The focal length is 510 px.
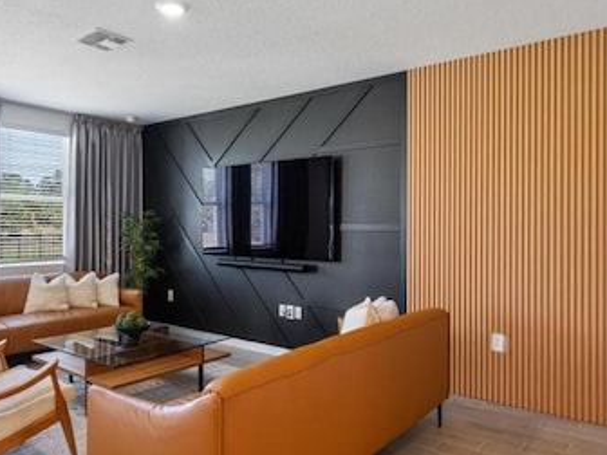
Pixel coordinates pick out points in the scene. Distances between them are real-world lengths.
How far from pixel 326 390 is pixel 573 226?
7.77 ft

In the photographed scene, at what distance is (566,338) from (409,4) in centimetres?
245

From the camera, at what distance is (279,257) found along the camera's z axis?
506cm

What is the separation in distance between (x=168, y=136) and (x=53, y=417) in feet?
13.7

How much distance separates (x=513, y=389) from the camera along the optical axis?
3877 millimetres

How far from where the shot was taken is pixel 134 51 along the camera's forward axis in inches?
147

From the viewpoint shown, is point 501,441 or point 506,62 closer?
point 501,441

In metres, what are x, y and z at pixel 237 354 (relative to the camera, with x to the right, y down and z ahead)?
(-0.69, 1.29, 5.10)

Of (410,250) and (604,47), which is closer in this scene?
(604,47)

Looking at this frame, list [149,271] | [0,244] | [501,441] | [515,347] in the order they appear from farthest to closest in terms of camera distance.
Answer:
[149,271] > [0,244] > [515,347] > [501,441]

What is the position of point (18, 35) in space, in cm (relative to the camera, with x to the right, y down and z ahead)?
(-195, -132, 332)

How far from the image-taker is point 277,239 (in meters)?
5.05

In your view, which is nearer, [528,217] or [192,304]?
[528,217]

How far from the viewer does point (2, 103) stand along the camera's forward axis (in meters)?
5.02

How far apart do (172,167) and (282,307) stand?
2.32 m

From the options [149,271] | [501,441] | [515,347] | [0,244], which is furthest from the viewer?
[149,271]

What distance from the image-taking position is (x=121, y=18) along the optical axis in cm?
313

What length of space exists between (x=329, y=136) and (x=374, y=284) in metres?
1.44

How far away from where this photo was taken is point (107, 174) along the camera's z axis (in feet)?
19.7

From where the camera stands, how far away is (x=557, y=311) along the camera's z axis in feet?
12.2

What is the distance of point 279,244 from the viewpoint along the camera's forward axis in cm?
504

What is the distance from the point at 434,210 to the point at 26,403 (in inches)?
126

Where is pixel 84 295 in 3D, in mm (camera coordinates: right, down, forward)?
(-2314, 712, 5123)
